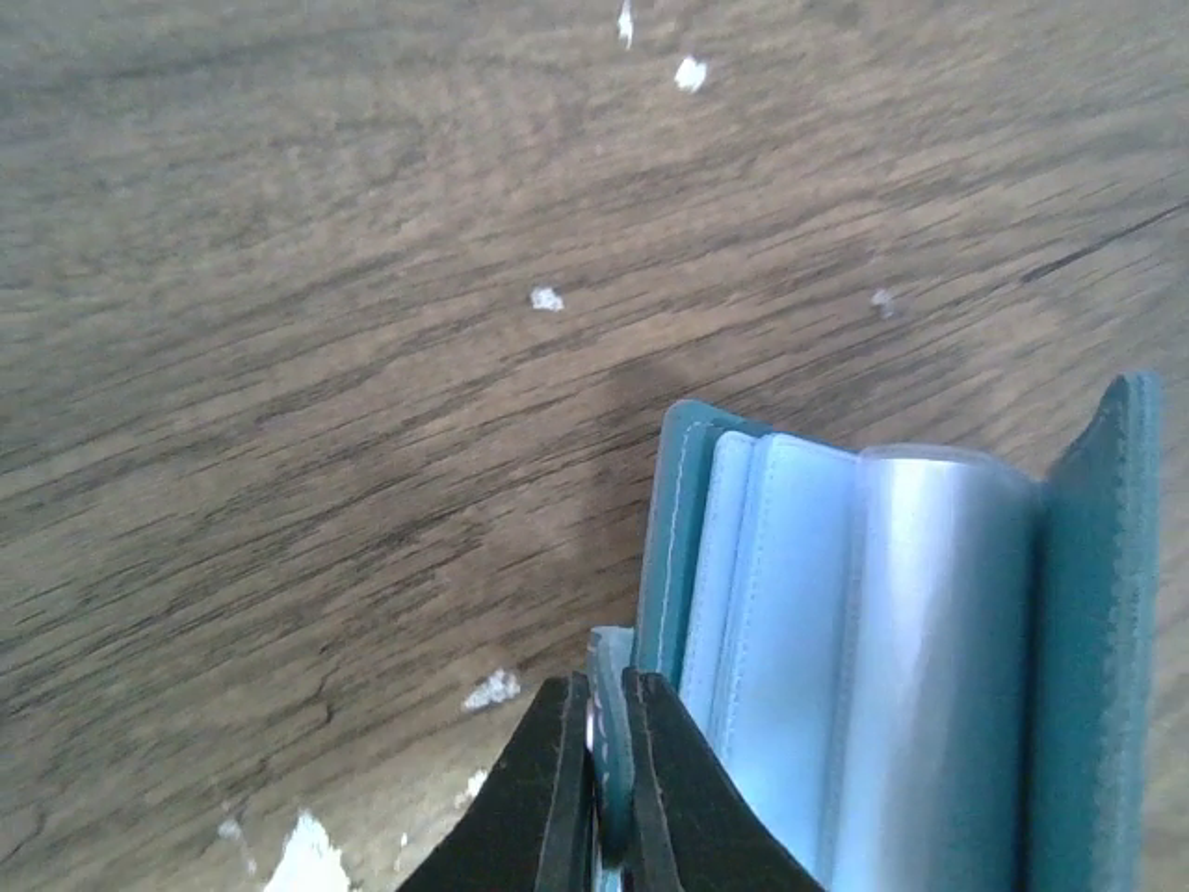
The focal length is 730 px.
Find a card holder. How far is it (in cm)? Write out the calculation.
Position in the image: (777, 664)
Endpoints: (721, 647), (839, 658)
Apparent size = √((839 - 721)² + (658 - 647)²) = 119 px
Actual size ≈ 1.7 cm
Depth = focal length × actual size / apparent size = 730 × 1.7 / 119 = 10.4 cm
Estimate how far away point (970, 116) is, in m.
0.176
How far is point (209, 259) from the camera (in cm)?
13.2
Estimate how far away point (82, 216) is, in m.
0.128
